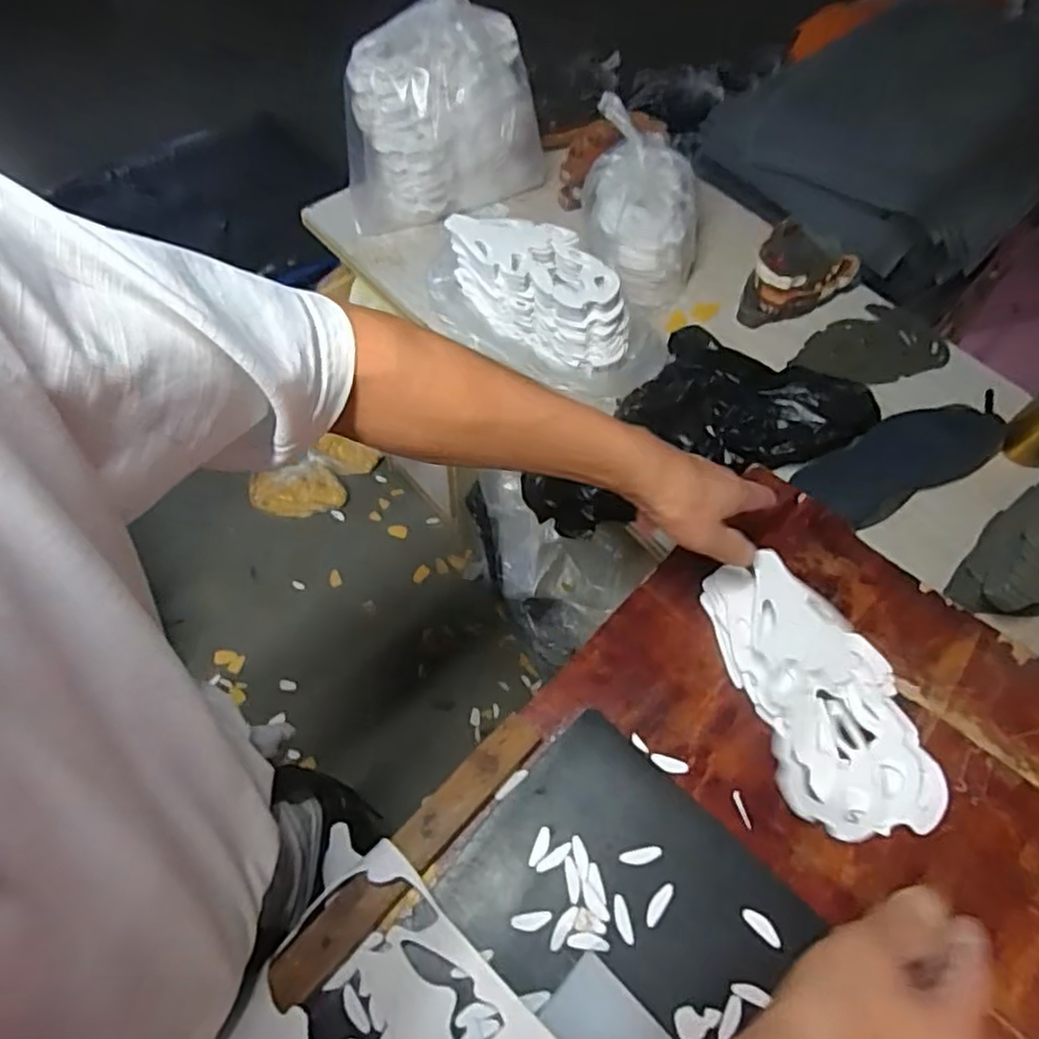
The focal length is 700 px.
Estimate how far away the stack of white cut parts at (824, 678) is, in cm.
57.4
